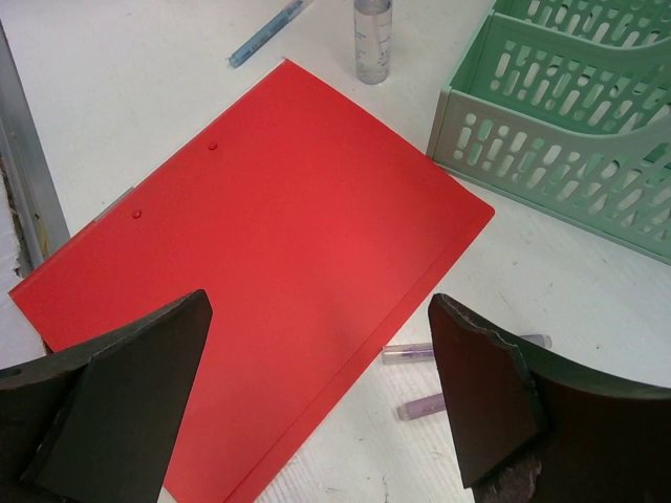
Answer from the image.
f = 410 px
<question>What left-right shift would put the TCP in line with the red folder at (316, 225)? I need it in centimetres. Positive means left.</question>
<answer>+1.1</answer>
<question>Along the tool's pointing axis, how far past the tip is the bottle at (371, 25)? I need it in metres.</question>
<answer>0.280</answer>
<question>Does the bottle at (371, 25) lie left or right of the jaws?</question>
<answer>right</answer>
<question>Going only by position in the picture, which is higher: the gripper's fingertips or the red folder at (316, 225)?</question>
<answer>the red folder at (316, 225)</answer>
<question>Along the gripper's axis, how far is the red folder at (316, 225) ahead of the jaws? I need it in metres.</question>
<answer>0.149</answer>
